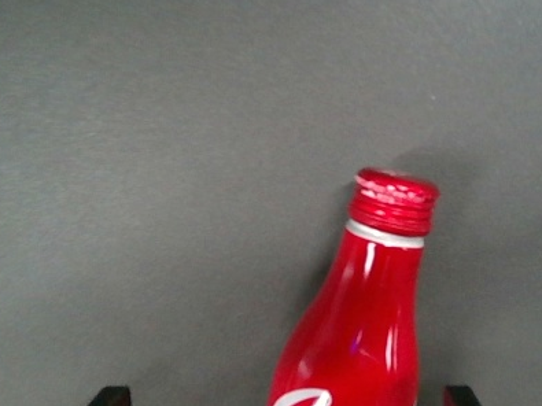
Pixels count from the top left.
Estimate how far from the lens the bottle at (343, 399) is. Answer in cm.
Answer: 16.3 cm
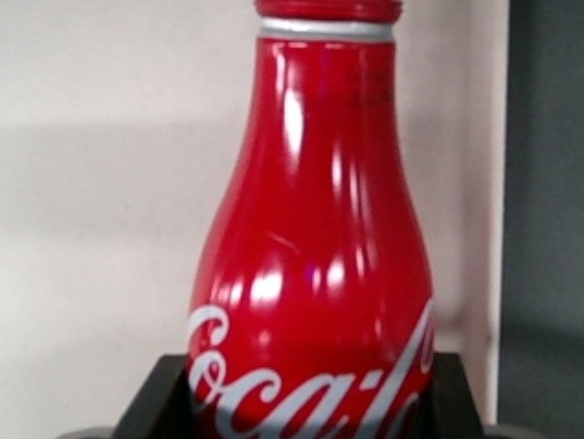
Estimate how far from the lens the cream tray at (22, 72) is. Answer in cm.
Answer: 20.4 cm
